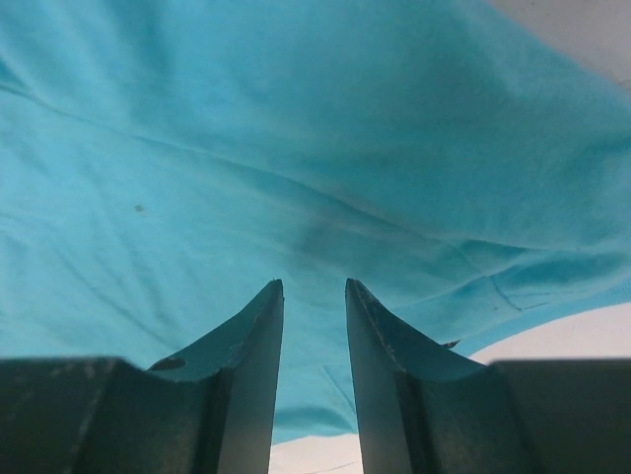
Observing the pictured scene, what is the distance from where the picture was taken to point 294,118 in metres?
0.143

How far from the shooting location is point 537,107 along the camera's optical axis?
0.390 ft

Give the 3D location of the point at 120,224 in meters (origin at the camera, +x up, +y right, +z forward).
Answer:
(0.007, -0.098, 0.192)

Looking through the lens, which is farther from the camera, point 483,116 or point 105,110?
point 105,110

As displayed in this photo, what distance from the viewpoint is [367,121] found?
5.35 inches

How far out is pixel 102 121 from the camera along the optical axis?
15.9 centimetres

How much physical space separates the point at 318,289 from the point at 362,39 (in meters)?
0.114

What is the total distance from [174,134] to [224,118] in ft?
0.081

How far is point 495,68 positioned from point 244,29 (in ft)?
0.260

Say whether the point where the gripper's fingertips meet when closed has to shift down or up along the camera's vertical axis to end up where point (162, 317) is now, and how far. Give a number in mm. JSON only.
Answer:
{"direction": "down", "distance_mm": 29}

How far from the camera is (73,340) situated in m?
0.267

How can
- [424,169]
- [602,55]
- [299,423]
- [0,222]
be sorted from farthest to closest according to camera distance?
[299,423], [0,222], [424,169], [602,55]

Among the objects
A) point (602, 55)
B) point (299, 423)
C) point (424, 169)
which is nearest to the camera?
point (602, 55)

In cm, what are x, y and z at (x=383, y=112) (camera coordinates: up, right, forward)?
(4.3, 2.3, 13.2)

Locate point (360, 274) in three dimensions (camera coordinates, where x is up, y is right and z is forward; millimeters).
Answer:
(-16, 20, 178)

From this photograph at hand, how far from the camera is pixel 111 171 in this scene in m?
0.174

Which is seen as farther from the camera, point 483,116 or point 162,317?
point 162,317

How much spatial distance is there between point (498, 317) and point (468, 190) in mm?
70

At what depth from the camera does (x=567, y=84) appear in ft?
0.371

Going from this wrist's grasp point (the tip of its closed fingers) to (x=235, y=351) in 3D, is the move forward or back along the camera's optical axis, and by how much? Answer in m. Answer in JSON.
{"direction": "back", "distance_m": 0.069}

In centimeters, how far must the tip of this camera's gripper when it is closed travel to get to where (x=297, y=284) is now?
4.4

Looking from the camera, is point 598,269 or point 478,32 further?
point 598,269

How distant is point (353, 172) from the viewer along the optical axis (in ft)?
0.489

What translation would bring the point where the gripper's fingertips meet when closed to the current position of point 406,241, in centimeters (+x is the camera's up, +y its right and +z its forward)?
(1.6, 4.0, 1.6)

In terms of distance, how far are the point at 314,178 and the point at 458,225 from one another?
2.35 inches

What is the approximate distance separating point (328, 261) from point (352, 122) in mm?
66

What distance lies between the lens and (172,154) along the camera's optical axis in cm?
16.3
